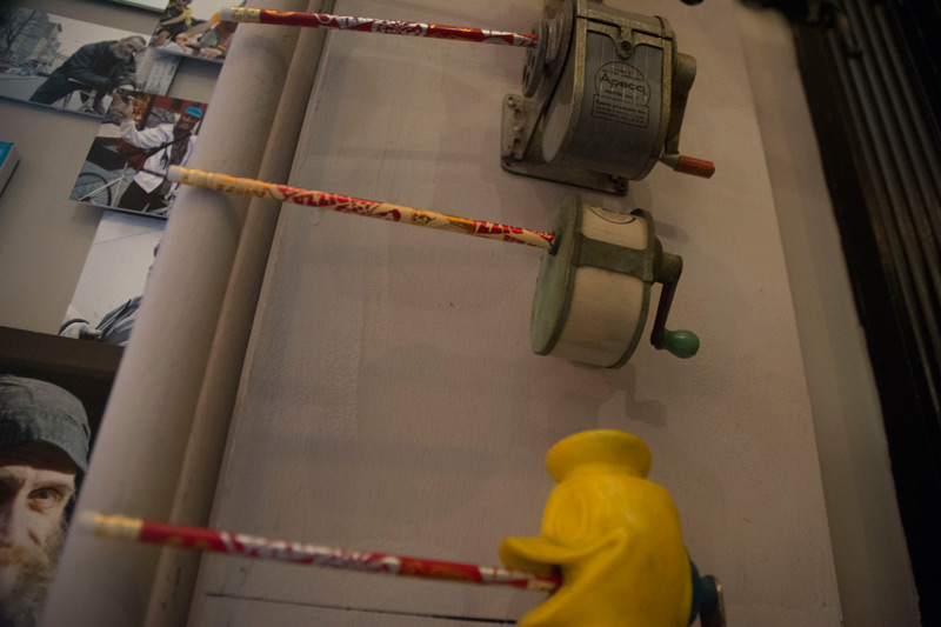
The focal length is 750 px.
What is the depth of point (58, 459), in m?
0.367
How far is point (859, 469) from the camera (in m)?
0.414
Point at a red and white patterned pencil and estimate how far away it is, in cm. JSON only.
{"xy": [306, 554], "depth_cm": 24.5}
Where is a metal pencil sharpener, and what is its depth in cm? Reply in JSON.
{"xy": [604, 287], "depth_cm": 33.0}
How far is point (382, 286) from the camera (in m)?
0.382
